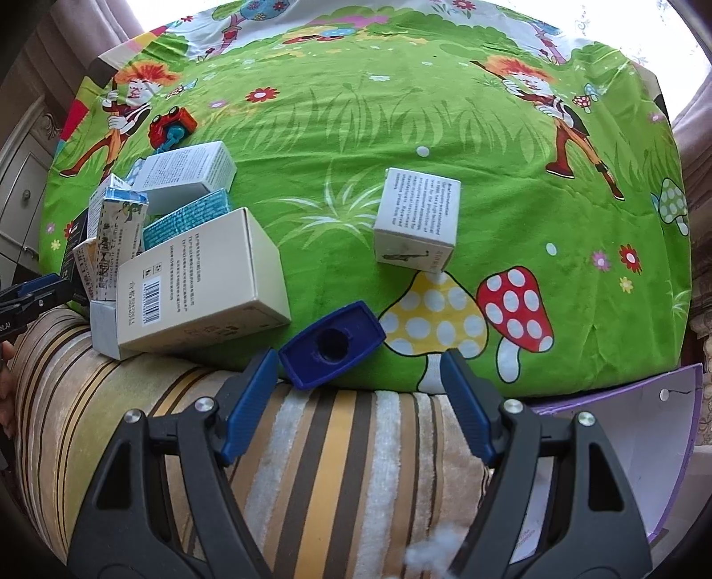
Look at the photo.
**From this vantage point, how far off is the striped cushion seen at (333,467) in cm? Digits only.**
8.9

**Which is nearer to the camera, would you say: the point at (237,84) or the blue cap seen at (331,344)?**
blue cap seen at (331,344)

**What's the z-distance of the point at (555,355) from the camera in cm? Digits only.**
13.7

